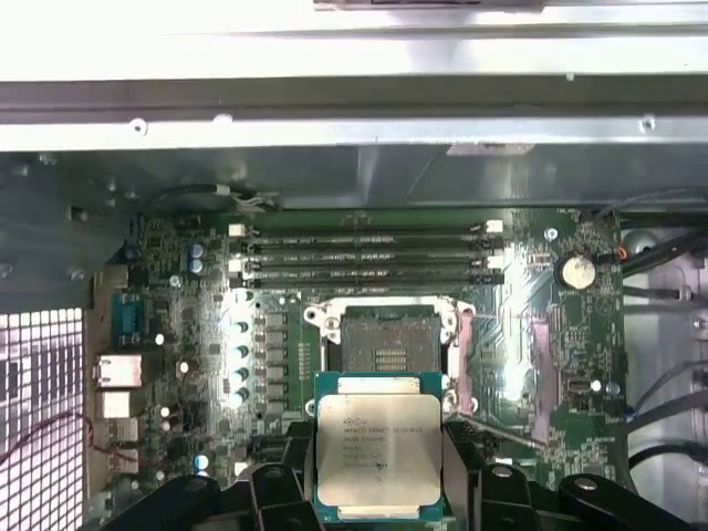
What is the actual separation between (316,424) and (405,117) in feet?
0.33

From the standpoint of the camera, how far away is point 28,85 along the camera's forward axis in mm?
116

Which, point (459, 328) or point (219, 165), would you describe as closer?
point (219, 165)

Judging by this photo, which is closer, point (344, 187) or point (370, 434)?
point (370, 434)

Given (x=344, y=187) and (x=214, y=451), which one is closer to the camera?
(x=344, y=187)

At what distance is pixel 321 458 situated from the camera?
0.480 ft

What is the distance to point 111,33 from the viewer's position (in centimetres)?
28.8

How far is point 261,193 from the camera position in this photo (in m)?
0.23

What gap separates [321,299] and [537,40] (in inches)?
8.82

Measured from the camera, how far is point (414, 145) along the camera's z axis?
120 millimetres

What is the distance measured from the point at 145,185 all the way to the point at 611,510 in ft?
0.68

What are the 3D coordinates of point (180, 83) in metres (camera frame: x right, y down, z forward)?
(-0.047, -0.050, 0.117)

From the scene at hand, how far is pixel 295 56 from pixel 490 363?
9.17 inches

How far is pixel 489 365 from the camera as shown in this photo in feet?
0.87

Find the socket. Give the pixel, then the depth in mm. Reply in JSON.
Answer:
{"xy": [388, 343], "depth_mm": 262}

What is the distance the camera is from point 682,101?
0.12 meters

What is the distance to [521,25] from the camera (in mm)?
290

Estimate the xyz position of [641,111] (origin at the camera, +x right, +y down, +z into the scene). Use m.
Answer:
(0.078, -0.044, 0.118)
